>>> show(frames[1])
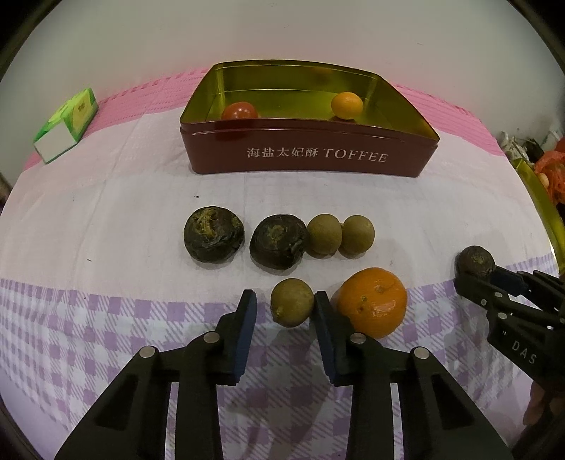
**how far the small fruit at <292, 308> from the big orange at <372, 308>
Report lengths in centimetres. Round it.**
~4cm

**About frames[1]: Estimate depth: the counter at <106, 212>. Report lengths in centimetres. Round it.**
~15cm

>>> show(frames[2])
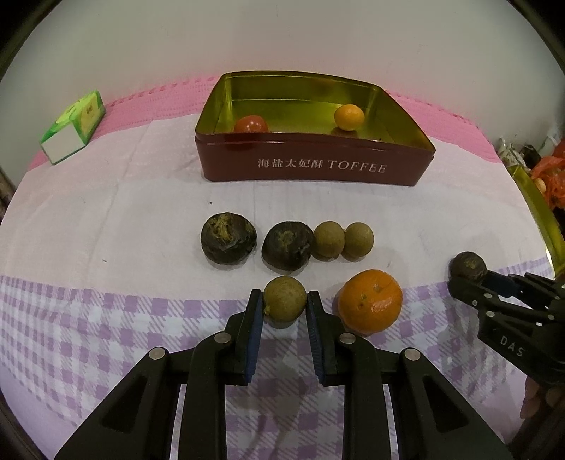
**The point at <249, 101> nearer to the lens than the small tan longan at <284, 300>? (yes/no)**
no

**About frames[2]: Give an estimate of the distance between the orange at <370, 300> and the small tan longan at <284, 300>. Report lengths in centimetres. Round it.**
~5cm

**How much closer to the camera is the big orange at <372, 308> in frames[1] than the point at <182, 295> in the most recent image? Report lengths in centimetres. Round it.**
4cm

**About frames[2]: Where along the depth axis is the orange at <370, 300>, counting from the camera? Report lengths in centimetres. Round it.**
~11cm

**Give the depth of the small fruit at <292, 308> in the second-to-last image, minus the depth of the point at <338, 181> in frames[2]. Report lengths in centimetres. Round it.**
-9cm

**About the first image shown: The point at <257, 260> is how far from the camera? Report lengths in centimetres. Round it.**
~13cm

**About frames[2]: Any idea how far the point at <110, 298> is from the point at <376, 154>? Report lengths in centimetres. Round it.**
~25cm

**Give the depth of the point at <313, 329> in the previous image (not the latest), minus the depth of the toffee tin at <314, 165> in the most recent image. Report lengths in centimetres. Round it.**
-6cm

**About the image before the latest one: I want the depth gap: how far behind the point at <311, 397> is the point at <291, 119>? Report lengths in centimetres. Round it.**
~3cm

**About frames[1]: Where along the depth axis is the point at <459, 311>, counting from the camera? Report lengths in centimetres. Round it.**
~13cm

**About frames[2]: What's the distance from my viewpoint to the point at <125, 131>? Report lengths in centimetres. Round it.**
~23cm

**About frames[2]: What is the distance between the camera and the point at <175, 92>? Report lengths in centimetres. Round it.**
~29cm

